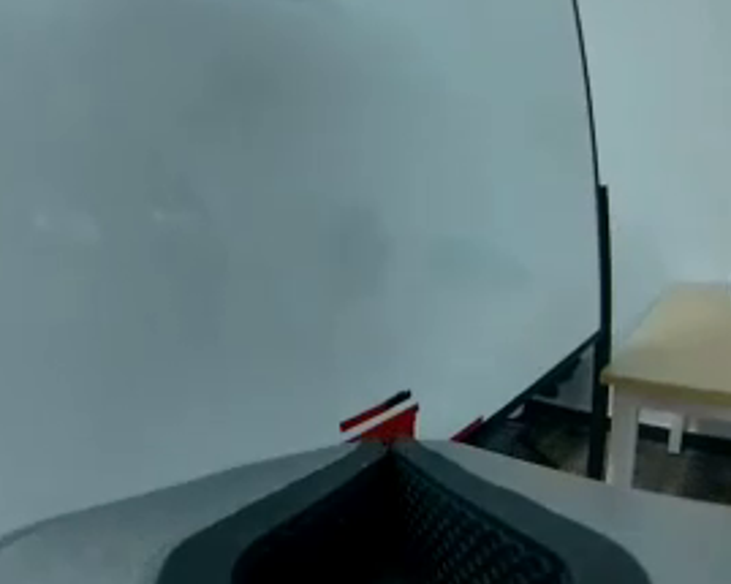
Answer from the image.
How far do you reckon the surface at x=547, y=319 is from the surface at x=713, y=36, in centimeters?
Around 150.0 centimeters.

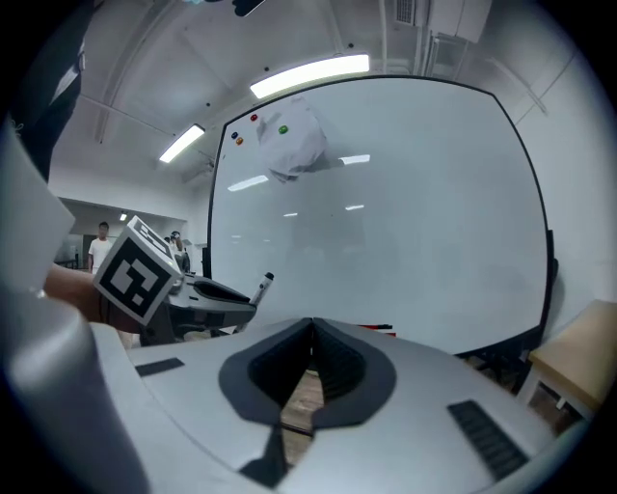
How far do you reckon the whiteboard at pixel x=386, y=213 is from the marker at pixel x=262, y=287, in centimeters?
Around 29.6 centimeters.

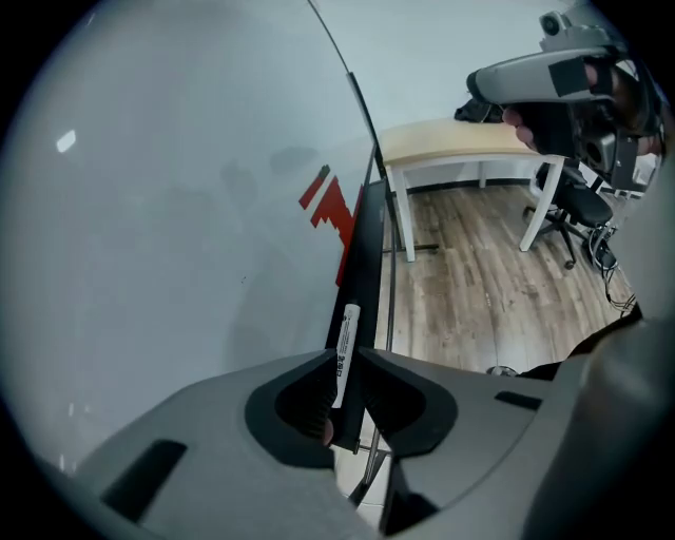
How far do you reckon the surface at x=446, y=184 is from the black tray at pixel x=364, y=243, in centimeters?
Around 182.7 centimeters.

